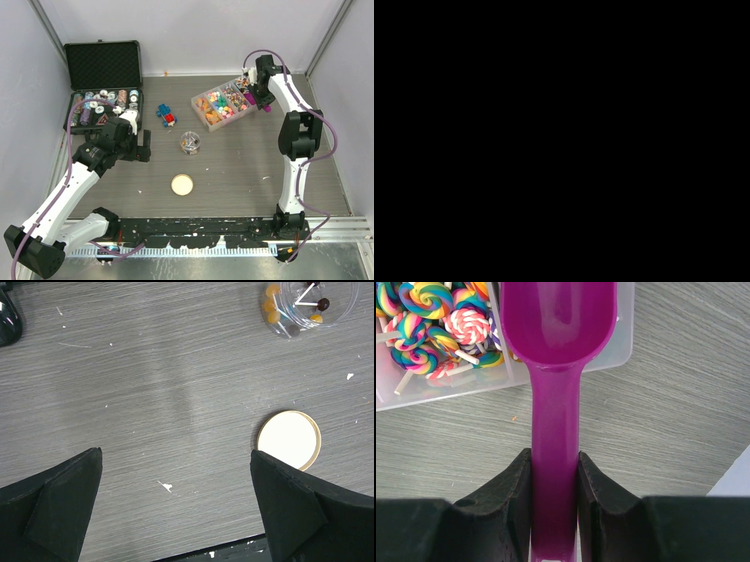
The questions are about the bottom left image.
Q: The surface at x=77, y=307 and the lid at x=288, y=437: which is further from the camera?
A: lid at x=288, y=437
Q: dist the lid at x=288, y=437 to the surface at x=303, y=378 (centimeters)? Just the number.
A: 7.9
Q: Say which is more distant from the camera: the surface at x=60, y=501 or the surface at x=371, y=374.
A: surface at x=371, y=374
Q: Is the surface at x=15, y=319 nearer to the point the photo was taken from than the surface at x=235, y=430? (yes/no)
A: Yes.
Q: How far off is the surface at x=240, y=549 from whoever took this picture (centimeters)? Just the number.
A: 35.0
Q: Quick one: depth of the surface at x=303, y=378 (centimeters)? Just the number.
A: 32.9
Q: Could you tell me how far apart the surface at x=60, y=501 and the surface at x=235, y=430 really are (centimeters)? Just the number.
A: 25.7
